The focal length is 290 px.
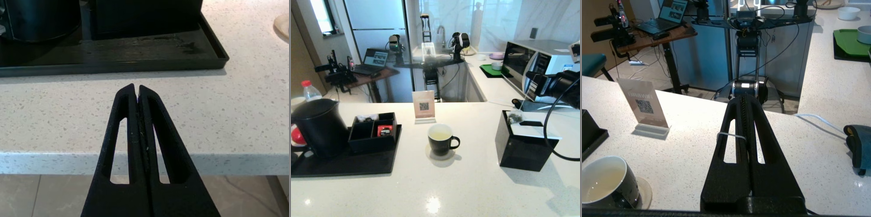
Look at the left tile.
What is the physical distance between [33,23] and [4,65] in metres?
0.07

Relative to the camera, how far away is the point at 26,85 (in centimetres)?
34.8

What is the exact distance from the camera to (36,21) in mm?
386

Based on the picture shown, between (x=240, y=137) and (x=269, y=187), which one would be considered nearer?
(x=240, y=137)

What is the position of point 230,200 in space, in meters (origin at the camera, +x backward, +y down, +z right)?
(-1.191, 0.370, 0.344)

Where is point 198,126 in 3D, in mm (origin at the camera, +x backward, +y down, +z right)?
(-319, 19, 58)

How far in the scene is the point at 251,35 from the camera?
1.551 ft

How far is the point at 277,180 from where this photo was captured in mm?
1264

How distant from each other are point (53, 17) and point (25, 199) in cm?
98.3

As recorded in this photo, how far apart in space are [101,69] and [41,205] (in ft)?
3.18

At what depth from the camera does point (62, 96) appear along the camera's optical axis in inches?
13.30

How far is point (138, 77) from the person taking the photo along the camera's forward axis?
1.224 ft

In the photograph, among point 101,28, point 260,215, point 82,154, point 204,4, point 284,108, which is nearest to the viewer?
point 82,154

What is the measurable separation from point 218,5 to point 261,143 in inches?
12.92

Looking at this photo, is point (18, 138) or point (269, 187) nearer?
point (18, 138)

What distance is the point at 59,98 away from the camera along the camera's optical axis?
33.5cm

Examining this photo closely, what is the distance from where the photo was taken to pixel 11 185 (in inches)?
47.03

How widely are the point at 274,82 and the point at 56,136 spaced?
281 mm

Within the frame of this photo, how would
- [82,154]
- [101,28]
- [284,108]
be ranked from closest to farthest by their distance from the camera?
[82,154] → [284,108] → [101,28]

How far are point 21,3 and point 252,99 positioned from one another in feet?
1.04

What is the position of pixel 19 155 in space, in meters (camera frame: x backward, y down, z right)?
(-0.279, 0.048, -0.126)

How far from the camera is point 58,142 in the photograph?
0.29 m

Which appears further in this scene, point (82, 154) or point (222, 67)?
point (222, 67)
